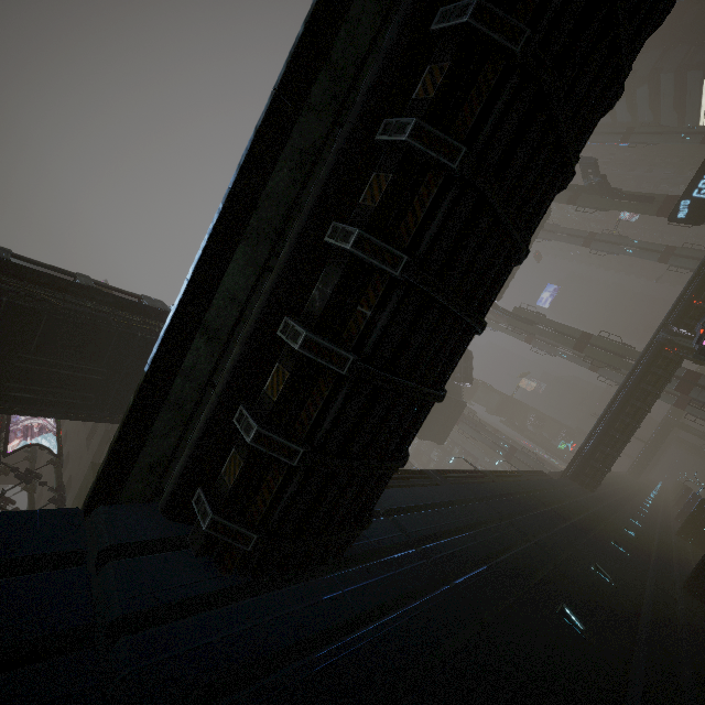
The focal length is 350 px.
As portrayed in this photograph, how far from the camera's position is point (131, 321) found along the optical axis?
14750mm

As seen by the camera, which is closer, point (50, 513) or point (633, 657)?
point (50, 513)

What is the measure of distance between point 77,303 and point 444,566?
597 inches

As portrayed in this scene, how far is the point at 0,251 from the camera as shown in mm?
13500

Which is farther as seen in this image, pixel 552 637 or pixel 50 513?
pixel 552 637

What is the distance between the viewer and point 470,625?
250 inches

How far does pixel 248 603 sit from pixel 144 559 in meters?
1.43

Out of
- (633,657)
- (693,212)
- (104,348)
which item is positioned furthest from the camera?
(693,212)

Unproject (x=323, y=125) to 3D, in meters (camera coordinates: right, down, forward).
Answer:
(-0.39, -3.06, 4.74)

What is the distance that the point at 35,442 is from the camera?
66.1ft

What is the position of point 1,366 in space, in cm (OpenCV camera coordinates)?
(-1247, 49, 1253)

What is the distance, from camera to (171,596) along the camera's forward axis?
4184mm

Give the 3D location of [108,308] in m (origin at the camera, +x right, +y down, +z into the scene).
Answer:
(-9.76, -1.74, 14.09)

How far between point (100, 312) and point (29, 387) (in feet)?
12.2

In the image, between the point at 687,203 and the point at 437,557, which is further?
the point at 687,203

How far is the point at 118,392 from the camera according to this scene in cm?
1533

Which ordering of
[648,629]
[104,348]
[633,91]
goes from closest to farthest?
[648,629], [104,348], [633,91]

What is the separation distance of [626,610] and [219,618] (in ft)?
41.7

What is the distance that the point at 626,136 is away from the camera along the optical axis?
163 ft

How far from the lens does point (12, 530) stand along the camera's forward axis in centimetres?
399

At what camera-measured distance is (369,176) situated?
15.0 ft

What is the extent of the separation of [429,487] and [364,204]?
9.69 meters

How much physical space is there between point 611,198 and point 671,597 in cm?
4007
